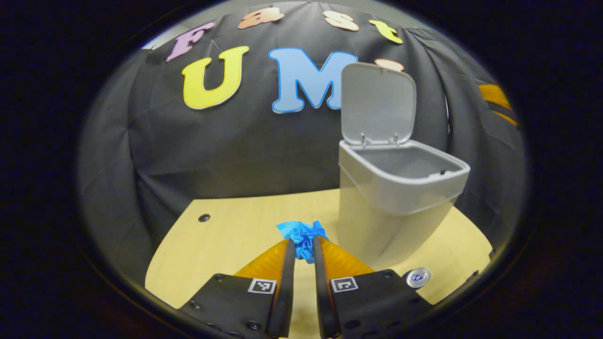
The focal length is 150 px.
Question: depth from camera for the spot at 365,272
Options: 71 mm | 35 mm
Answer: 71 mm

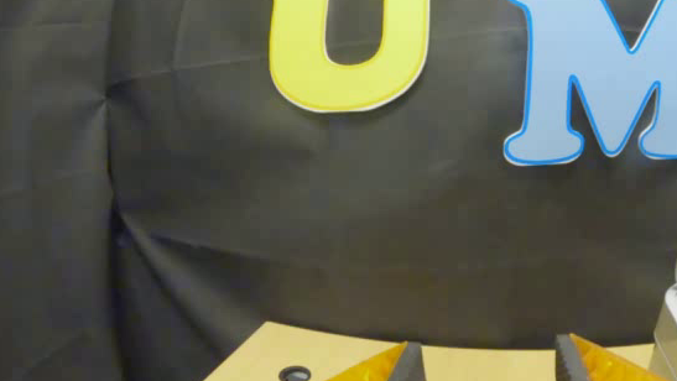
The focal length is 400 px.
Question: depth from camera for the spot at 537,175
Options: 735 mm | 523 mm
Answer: 523 mm

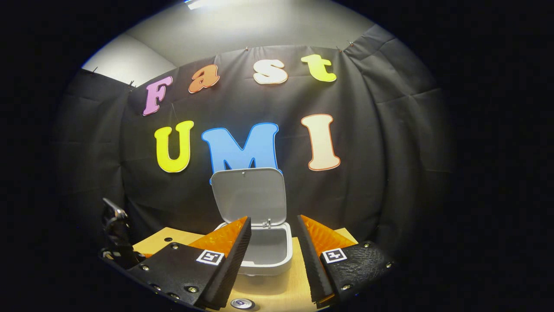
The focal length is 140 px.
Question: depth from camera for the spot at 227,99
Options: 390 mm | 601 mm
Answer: 601 mm

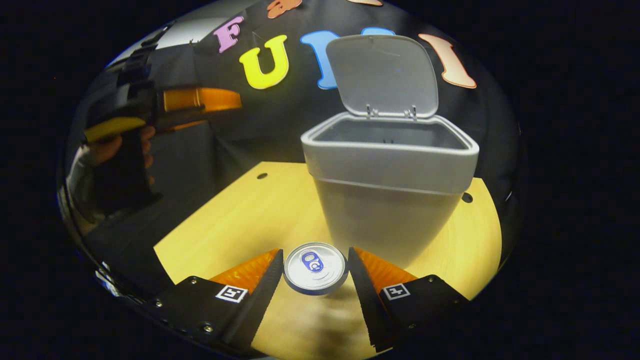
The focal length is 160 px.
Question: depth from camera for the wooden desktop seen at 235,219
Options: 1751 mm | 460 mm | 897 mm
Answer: 460 mm

